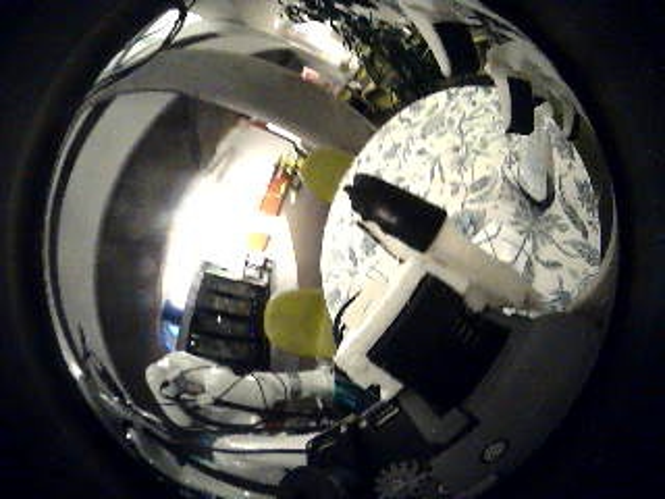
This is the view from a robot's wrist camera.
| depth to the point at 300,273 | 109.3 inches. |
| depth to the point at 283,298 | 40.0 inches. |
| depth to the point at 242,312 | 128.5 inches. |
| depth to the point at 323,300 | 43.8 inches. |
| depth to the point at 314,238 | 105.2 inches. |
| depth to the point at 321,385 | 18.2 inches. |
